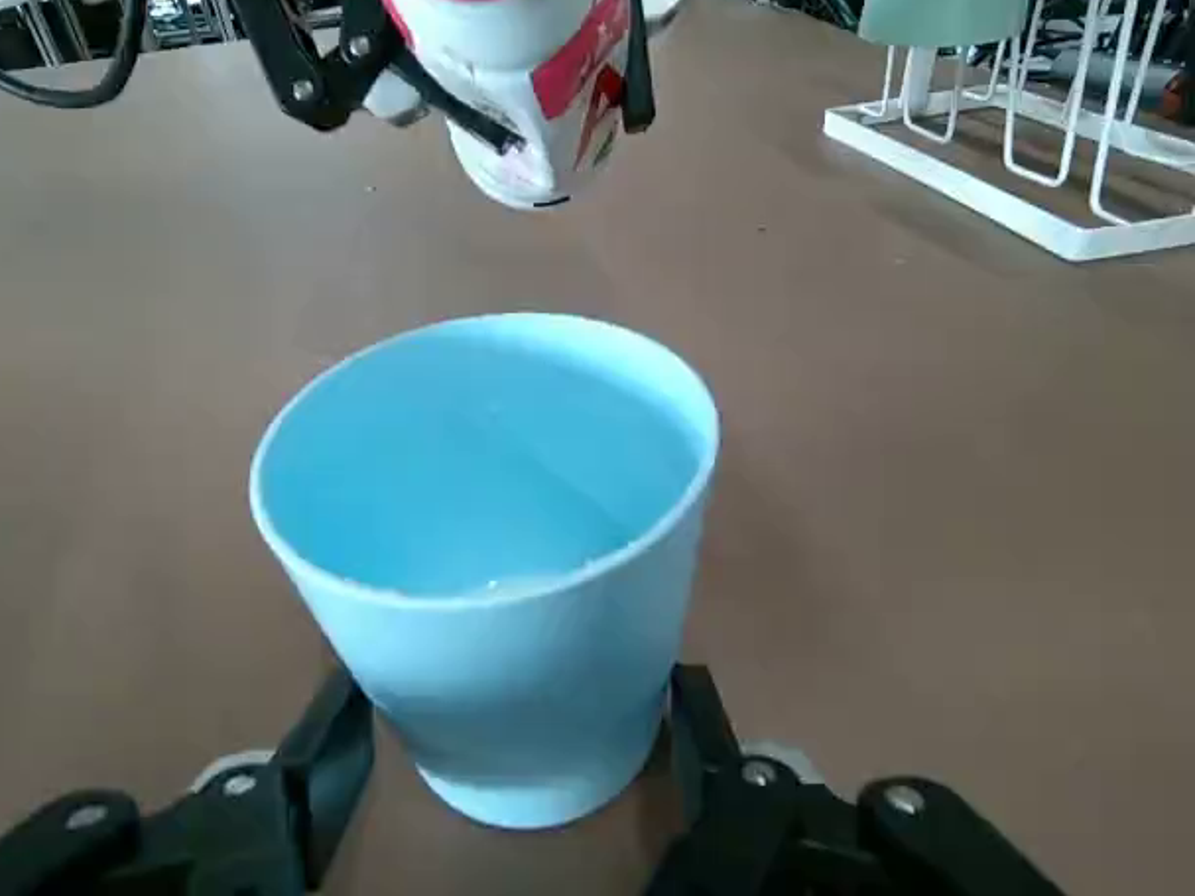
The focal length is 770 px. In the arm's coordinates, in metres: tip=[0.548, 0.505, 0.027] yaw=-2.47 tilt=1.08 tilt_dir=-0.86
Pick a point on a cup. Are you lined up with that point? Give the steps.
Cup: at (495, 542)
Spot straight below the gripper: (537, 758)
Gap right in the picture ≈ -0.008 m
Gap up in the picture ≈ 0.035 m
Picture right, in the arm's axes = (cos(yaw), sin(yaw)) = (cos(-2.47), sin(-2.47)) = (-0.783, -0.622)
Picture up, in the arm's axes = (-sin(yaw), cos(yaw)) = (0.622, -0.783)
Move = gap right * picture right + gap up * picture up = -0.008 * (-0.783, -0.622) + 0.035 * (0.622, -0.783) = (0.028, -0.022) m
Goal = tip + move = (0.548, 0.505) + (0.028, -0.022) = (0.576, 0.483) m
Length of the move = sqrt(0.028^2 + (-0.022)^2) = 0.036 m
Lined up (within 0.02 m)? 0.036 >= 0.02, so no
